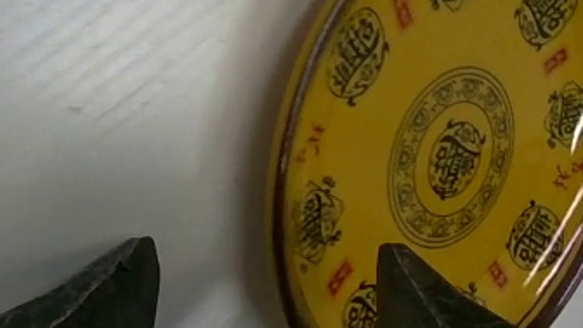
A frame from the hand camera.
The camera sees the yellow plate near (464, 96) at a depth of 196 mm.
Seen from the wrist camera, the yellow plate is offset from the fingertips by 56 mm to the right.
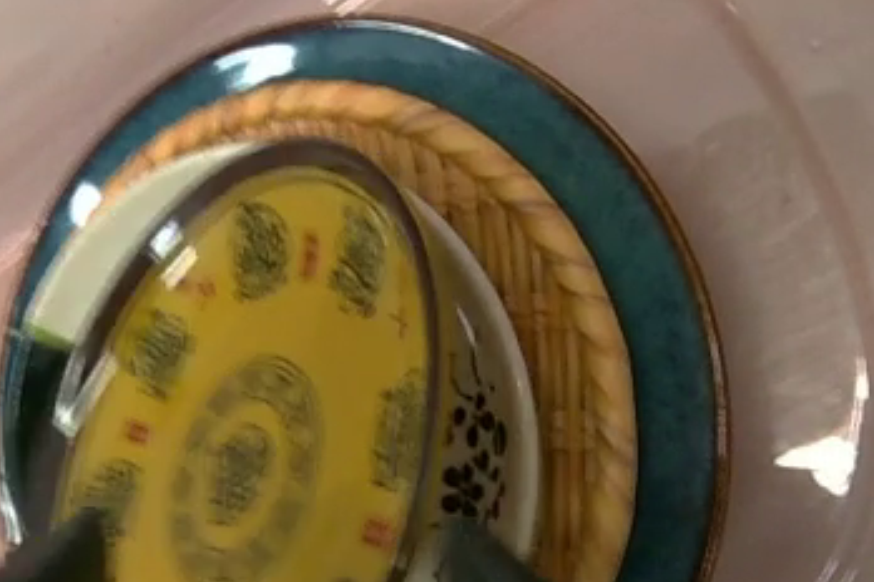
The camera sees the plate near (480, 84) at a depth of 224 mm.
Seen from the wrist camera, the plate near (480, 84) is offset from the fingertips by 43 mm to the right.
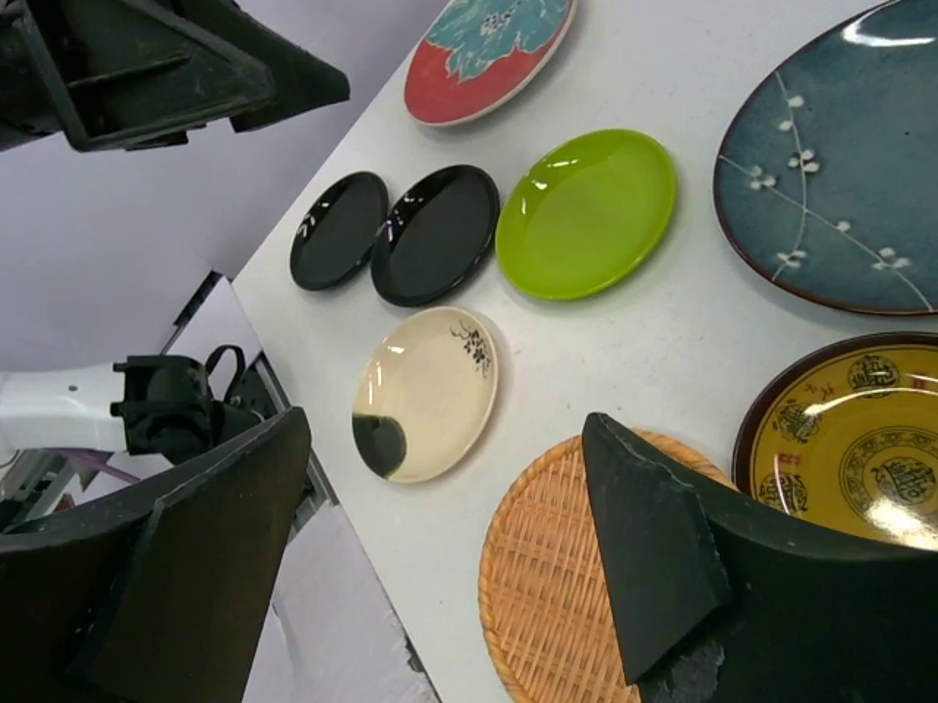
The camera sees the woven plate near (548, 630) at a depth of 342 mm.
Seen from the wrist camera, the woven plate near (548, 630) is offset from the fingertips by 54 mm to the right.
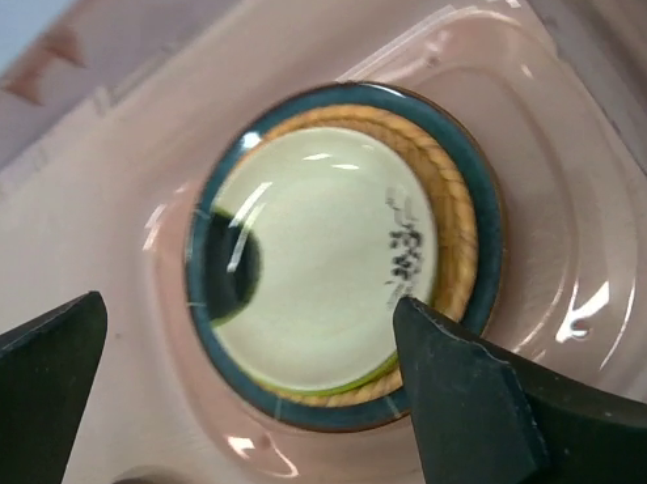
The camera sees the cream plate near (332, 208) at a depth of 301 mm.
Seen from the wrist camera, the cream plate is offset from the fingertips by 42 mm to the right.
